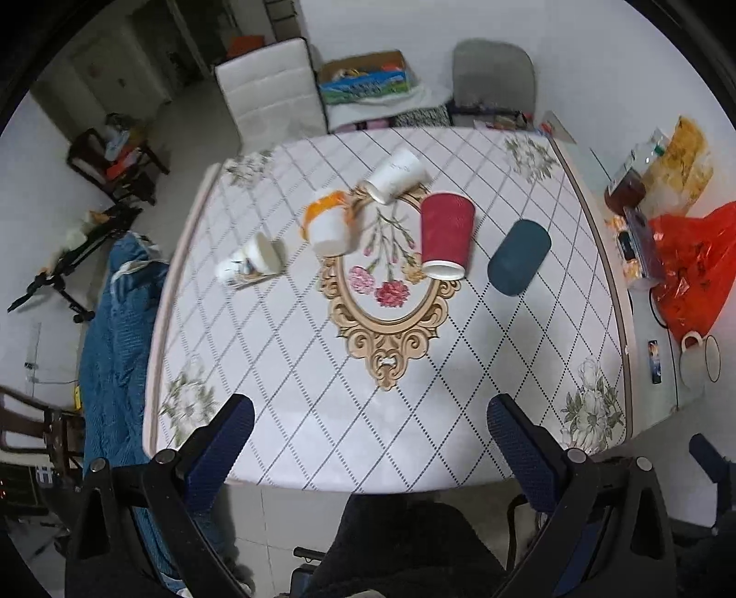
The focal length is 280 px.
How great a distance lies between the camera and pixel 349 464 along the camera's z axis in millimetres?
350

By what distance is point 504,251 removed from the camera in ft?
1.212

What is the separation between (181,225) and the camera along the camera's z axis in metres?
1.584

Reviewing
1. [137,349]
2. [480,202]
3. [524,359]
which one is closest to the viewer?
[524,359]

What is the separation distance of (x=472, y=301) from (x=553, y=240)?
0.213 m

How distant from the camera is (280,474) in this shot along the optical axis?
0.353 metres

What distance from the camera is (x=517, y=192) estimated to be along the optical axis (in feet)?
1.529

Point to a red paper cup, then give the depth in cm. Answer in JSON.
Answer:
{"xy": [445, 234], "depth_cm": 37.4}

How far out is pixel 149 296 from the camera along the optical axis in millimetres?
799

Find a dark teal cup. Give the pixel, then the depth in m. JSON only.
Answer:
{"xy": [519, 263], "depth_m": 0.356}

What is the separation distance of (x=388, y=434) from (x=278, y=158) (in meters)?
0.617

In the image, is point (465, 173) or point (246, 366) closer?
point (246, 366)

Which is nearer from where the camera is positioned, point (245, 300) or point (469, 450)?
point (469, 450)

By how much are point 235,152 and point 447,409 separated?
2.305m

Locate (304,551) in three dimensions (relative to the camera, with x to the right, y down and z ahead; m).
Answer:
(-0.287, 1.037, 0.883)

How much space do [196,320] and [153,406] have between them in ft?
0.649

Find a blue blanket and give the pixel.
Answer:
(115, 331)

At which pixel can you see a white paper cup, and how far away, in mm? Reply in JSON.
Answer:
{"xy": [396, 175], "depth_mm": 434}

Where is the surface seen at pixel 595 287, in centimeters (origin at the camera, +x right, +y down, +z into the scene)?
(40.3, -4.7, 38.8)

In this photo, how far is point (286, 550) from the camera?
0.896 m

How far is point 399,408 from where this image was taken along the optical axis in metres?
0.371

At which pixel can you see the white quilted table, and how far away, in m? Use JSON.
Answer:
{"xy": [294, 367], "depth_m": 0.406}

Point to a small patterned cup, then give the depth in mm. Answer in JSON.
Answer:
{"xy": [250, 262], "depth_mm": 404}
